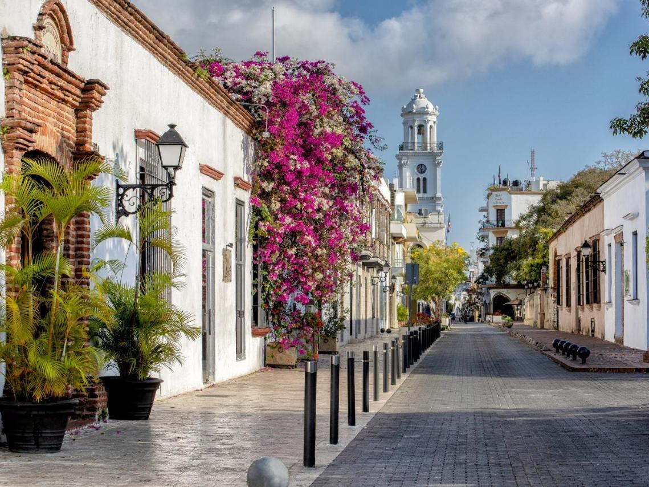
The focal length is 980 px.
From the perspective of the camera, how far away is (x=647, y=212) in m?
26.5

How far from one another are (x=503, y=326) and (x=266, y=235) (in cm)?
4787

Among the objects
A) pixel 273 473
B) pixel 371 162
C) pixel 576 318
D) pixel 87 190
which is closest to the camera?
pixel 273 473

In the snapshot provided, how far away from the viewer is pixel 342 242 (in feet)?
71.7

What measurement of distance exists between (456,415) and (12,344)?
6.22 metres

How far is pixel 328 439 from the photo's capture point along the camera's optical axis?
10149 millimetres

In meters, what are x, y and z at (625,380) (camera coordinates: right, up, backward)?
(5.62, -2.54, -18.34)

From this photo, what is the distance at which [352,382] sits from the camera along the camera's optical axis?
11.2 m

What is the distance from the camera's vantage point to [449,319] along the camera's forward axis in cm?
7468

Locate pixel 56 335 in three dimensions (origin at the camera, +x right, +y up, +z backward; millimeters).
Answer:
(-2487, -853, -9088)

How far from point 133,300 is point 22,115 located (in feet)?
9.06

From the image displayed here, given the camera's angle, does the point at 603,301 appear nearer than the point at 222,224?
No

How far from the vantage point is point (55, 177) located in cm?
961

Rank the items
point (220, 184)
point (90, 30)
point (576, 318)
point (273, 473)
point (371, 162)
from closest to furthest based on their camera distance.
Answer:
point (273, 473) → point (90, 30) → point (220, 184) → point (371, 162) → point (576, 318)

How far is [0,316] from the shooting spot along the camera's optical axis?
29.9 feet

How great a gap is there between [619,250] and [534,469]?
2482 cm

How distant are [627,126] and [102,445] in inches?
327

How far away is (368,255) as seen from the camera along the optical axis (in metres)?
38.6

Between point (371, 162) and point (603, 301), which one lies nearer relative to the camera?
point (371, 162)

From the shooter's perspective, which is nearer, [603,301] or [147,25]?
[147,25]

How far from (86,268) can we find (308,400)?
12.7 feet

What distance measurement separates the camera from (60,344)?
9.05 meters

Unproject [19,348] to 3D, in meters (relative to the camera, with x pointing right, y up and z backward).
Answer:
(-2.76, -0.95, -8.87)
